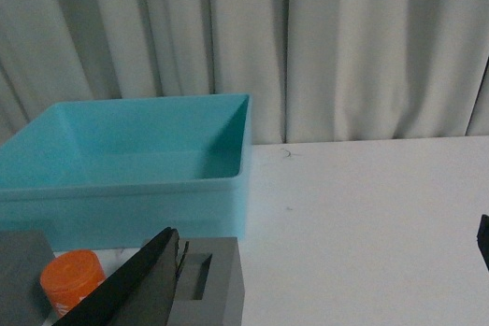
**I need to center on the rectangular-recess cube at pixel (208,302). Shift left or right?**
From what I can see, left.

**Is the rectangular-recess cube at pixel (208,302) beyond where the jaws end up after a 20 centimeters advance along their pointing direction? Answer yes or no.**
no

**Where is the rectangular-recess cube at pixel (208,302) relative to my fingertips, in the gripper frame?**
You'd move 6.7 centimeters to the left, 18.3 centimeters down and 11.6 centimeters forward.

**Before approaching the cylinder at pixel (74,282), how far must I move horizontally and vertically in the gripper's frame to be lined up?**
The sideways and vertical offset from the gripper's axis to the cylinder at pixel (74,282) is 18.5 centimeters to the left and 18.5 centimeters down.

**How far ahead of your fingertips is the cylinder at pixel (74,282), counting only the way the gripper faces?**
Close to 13.6 centimeters.

